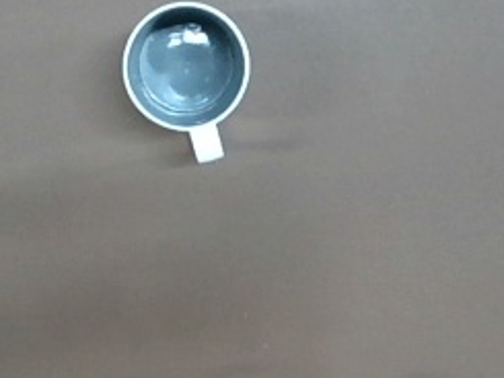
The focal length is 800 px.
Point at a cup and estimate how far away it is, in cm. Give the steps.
Pixel: (186, 68)
Endpoints: (165, 126), (207, 5)
Apparent span = √((207 - 165)² + (126 - 5)²) = 128 px
Physical span ≈ 8.7 cm
Distance = focal length × physical span / apparent span = 800 × 8.7 / 128 = 54.4 cm
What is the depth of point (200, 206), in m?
0.62
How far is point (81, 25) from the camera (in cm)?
59.9
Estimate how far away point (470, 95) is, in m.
0.61
